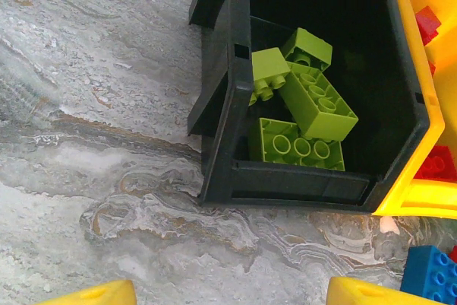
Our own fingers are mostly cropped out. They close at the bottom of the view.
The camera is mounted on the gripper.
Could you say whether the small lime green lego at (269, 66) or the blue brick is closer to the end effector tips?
The small lime green lego.
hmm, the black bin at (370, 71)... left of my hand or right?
Right.
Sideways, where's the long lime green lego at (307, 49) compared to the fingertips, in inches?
Right: 2.2 inches.
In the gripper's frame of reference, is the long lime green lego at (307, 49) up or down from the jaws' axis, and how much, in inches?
Up: 2.6 inches.
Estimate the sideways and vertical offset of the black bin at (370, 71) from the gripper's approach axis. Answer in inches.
Right: 3.6 inches and up: 2.1 inches.
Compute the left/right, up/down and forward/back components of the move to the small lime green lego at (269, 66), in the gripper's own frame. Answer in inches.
Right: 1.0 inches, up: 2.2 inches and forward: 5.4 inches.
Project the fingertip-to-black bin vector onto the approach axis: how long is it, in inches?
5.4 inches.
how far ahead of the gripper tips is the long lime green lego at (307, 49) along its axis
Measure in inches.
6.5 inches.
